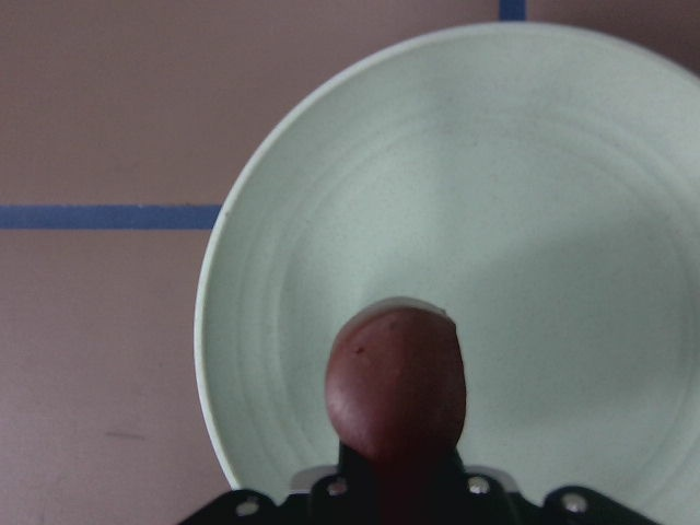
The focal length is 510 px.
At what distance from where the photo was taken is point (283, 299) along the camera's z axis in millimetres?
184

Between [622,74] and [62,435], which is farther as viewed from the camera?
[62,435]

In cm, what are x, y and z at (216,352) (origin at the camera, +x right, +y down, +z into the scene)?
(-4.7, 3.1, 17.1)

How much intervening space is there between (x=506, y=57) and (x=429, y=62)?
0.03 meters

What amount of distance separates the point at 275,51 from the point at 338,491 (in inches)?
6.20

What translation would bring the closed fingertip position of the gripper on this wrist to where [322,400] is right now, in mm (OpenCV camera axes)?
(-24, -8, 24)

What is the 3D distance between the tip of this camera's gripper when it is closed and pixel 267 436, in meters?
0.05

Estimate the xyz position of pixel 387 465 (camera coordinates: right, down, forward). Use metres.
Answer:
(0.008, 0.052, 0.128)

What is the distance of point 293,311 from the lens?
0.605 feet

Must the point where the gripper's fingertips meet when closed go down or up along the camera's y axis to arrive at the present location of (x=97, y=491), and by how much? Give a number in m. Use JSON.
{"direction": "down", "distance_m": 0.031}

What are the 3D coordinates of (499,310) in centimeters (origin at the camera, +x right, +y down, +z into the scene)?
(5.1, 1.7, 18.0)

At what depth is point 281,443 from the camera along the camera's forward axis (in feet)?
0.59

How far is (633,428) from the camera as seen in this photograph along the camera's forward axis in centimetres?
17.4

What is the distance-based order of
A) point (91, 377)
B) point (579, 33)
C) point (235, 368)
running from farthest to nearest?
point (91, 377), point (235, 368), point (579, 33)

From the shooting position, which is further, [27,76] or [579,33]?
[27,76]

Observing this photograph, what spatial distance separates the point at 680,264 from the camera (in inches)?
6.80

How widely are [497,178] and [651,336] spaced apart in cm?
7.6

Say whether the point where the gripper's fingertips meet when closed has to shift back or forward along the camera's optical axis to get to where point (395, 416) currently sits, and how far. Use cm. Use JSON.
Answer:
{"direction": "back", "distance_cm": 2.9}

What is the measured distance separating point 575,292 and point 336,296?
3.33 inches

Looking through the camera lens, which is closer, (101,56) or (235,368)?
(235,368)

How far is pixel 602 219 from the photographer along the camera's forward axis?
17.7cm

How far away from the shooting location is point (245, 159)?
0.637 ft

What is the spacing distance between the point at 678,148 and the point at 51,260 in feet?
0.76

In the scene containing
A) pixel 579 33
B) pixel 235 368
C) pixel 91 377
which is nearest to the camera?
pixel 579 33

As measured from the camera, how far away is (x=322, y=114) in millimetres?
168

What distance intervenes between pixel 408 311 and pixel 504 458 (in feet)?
0.24

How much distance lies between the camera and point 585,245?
0.582 ft
